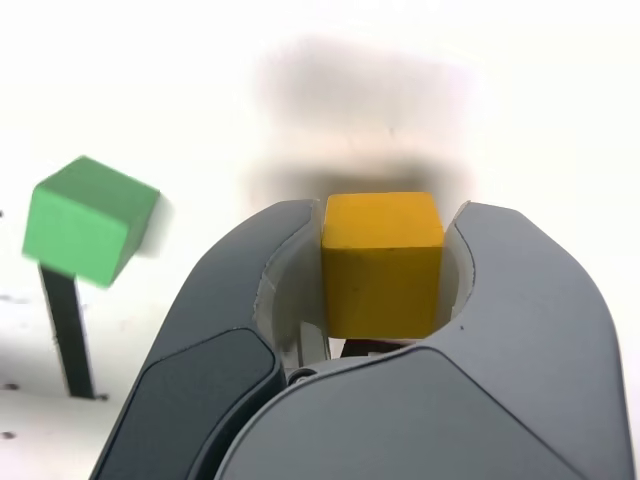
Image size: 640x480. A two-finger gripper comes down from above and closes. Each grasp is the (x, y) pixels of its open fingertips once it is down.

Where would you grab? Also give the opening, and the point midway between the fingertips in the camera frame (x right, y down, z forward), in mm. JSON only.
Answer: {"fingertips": [[80, 126], [124, 277]], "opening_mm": 85, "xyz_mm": [-108, -15, 197]}

